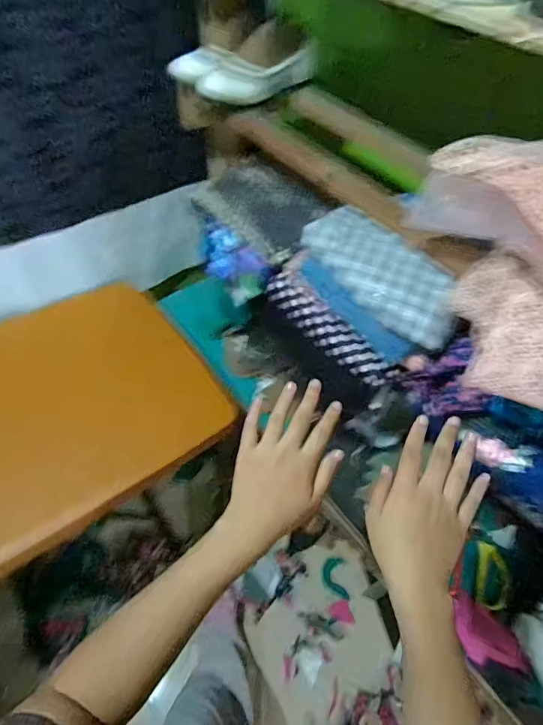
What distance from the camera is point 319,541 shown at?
128.7 centimetres

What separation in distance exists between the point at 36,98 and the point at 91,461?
0.639m

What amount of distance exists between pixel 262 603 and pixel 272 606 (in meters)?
0.030

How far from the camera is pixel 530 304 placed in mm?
405

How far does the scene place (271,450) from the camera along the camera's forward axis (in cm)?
40.5

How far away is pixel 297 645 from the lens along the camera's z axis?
115.5cm

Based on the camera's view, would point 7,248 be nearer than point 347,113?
No

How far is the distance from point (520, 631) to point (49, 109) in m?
1.169

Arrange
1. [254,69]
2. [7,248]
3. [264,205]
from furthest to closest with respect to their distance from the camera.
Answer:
[7,248] > [264,205] > [254,69]

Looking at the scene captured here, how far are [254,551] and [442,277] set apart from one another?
0.392 meters

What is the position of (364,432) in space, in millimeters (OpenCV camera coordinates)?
(188, 142, 866)

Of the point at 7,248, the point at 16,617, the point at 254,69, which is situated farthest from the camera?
the point at 16,617

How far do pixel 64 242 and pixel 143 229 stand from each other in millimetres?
176

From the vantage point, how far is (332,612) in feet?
3.903

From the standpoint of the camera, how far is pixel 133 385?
2.676ft

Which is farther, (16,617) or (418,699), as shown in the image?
(16,617)

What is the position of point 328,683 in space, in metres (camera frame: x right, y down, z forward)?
(0.147, 0.824, 1.096)

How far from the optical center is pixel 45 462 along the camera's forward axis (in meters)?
0.694

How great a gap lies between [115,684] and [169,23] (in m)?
0.982

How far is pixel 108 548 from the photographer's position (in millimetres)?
1259

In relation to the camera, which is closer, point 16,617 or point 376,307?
point 376,307

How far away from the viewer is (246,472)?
407 mm

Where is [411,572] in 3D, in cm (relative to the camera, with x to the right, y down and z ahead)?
(11.9, 17.8, 36.3)
